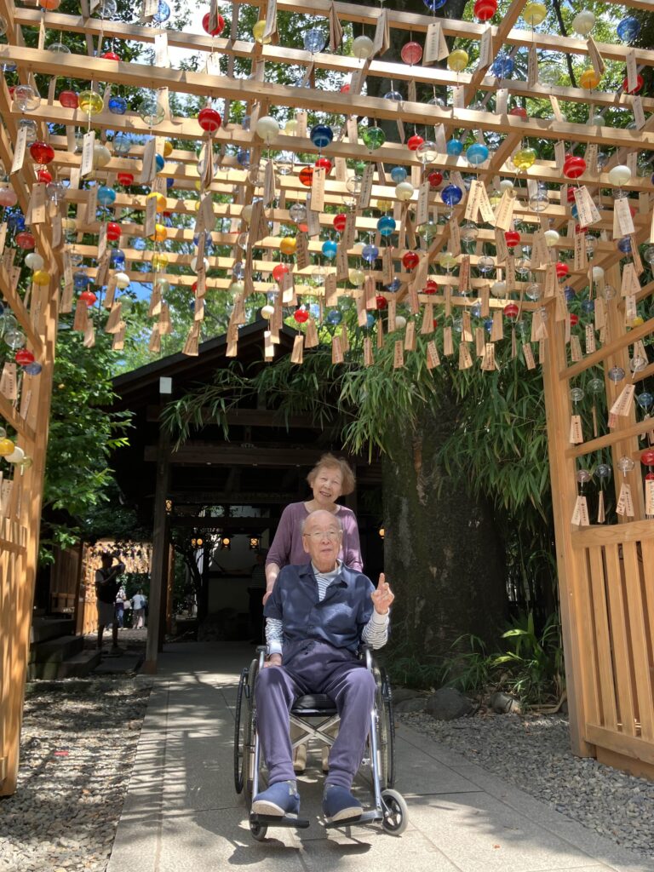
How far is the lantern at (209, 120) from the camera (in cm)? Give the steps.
Endpoints: (210, 107), (210, 134)
Actual size: about 8.2 cm
Size in pixels = 134 - 107 = 27 px
Focal length: about 710 px
Distance = focal length * actual size / size in pixels = 710 * 8.2 / 27 = 215.6 cm
